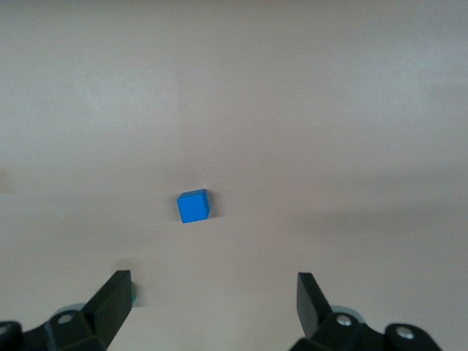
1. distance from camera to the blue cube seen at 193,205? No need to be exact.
53cm.
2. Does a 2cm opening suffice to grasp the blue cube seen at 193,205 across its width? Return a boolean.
False
